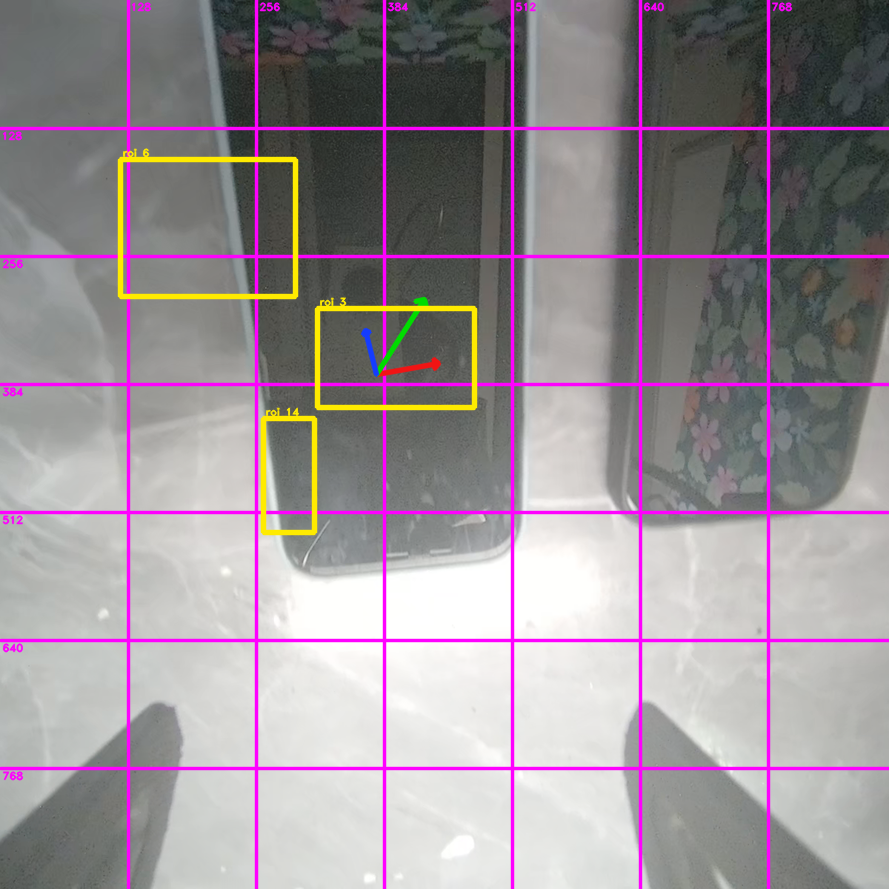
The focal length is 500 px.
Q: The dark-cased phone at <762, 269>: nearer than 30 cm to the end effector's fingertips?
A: yes
